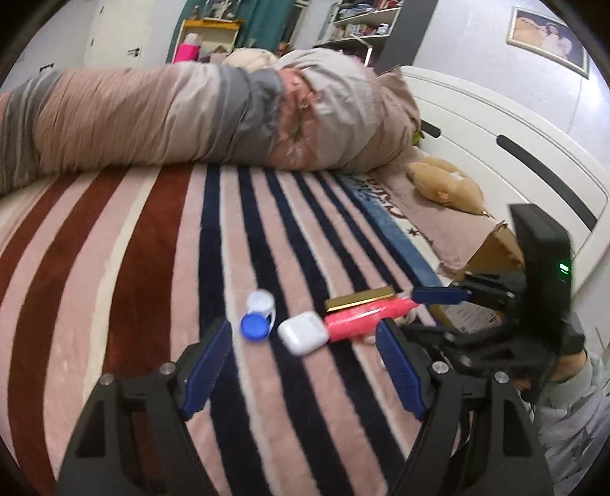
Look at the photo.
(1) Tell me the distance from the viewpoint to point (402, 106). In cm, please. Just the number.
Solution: 57.8
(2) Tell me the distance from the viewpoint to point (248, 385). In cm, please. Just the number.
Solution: 19.1
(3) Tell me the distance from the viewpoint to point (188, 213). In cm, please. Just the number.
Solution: 34.5
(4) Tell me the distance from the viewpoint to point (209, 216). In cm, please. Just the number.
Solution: 35.8
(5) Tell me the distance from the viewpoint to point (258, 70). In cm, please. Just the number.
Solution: 43.6
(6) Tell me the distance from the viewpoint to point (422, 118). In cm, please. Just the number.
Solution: 94.1
